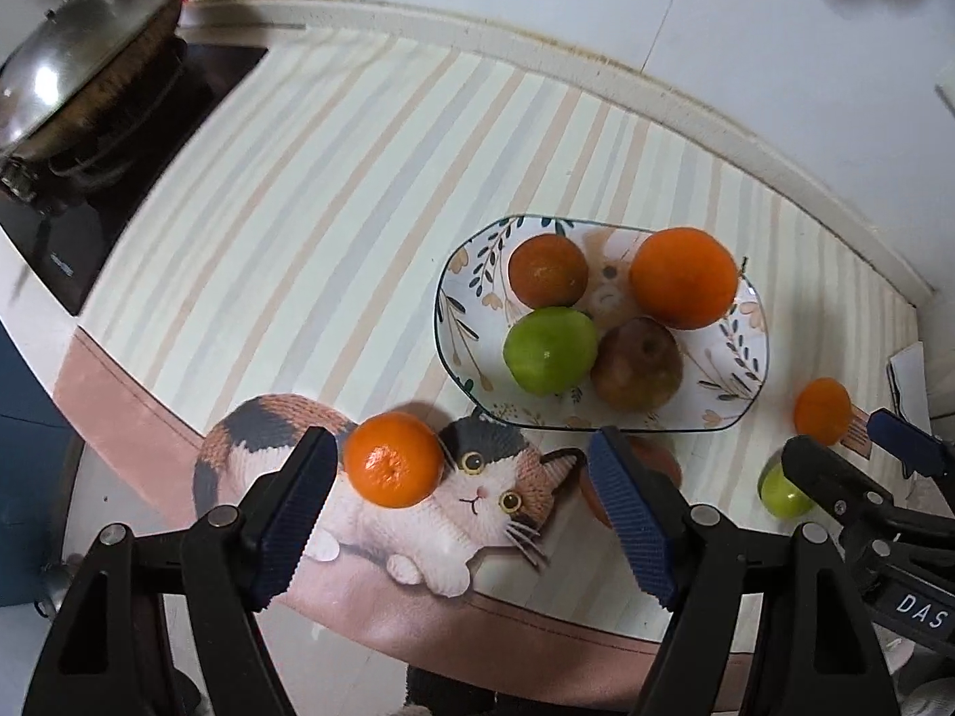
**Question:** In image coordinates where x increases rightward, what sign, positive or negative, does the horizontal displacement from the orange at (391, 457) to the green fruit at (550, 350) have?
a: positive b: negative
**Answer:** a

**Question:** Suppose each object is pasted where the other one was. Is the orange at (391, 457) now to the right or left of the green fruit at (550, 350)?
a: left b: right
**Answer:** b

